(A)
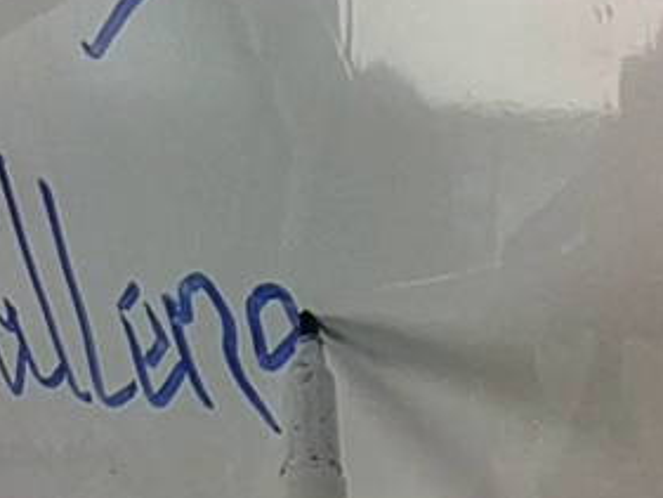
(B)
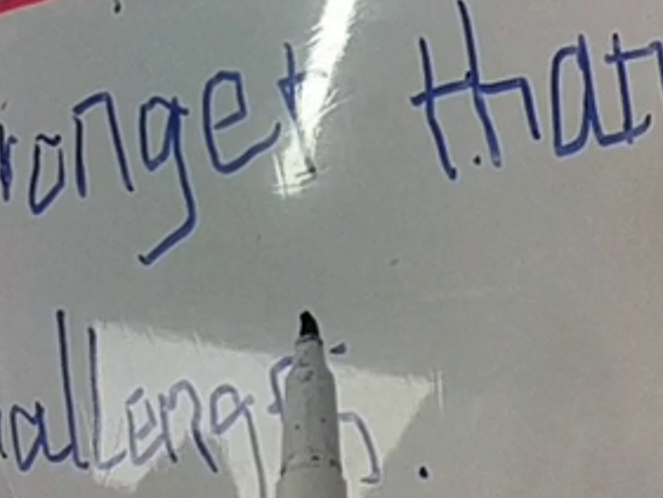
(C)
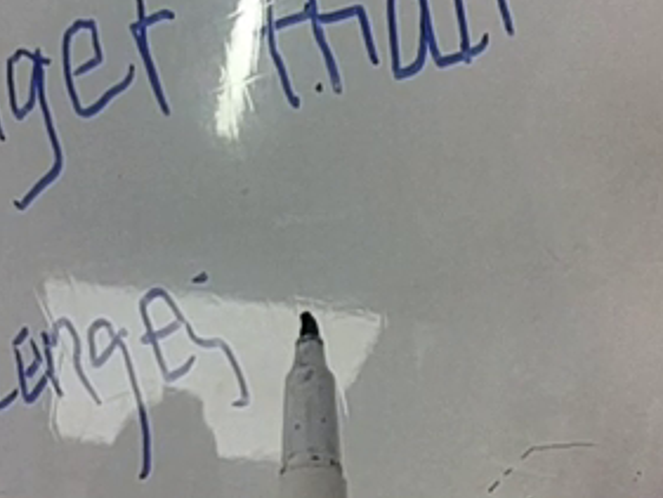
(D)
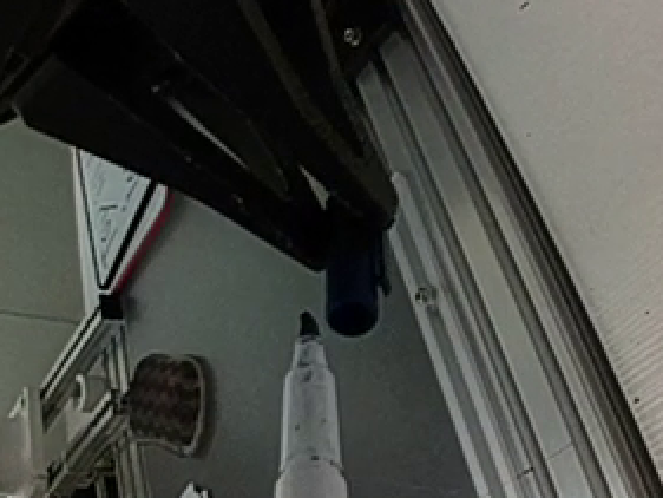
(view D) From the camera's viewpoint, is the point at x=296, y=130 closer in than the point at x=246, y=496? yes
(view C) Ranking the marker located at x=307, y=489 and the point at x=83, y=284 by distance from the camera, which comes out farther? point at x=83, y=284
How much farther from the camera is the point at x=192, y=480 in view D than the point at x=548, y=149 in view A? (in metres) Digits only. 0.580
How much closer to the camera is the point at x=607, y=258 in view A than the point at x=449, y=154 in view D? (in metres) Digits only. 0.371
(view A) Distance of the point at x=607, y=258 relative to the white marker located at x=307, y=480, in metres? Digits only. 0.053
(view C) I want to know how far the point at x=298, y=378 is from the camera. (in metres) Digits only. 0.125
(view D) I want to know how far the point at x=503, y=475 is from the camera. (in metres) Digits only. 0.407
